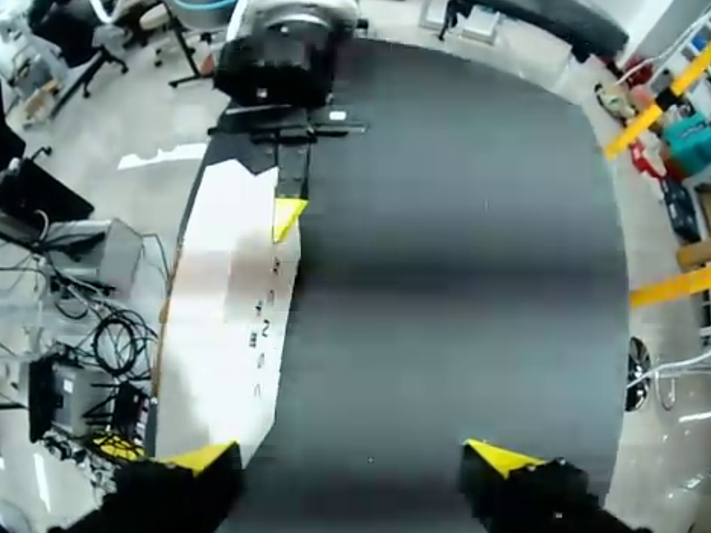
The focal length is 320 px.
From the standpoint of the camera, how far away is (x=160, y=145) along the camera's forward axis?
1.351 m

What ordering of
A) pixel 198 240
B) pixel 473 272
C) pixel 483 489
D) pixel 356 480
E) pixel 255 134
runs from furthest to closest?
pixel 473 272, pixel 356 480, pixel 255 134, pixel 198 240, pixel 483 489

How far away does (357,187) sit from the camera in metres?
0.413

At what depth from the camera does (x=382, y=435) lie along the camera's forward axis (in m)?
0.321

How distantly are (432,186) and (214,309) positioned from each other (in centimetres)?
33.6

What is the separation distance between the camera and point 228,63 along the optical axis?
0.556 ft

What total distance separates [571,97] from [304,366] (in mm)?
829

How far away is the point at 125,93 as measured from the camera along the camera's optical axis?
1542 millimetres

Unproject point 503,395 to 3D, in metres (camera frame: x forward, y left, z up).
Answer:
(0.339, -0.186, -0.152)

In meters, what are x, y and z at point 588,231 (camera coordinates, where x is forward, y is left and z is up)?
(0.420, -0.379, 0.076)

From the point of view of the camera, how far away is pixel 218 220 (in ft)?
0.598

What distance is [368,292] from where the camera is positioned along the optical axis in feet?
1.214

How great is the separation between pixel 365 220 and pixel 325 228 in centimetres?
5.0

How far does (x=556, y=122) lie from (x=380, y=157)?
0.390m

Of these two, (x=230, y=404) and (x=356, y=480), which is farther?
(x=356, y=480)

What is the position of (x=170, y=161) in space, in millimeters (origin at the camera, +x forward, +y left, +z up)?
(1309, 877, 551)

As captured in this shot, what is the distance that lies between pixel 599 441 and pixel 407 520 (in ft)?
1.039

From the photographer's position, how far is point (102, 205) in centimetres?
124.3

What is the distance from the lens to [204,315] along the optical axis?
0.172m

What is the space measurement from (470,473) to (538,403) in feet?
1.124

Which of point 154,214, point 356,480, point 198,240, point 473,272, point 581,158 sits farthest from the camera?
point 154,214

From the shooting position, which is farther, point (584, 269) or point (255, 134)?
point (584, 269)
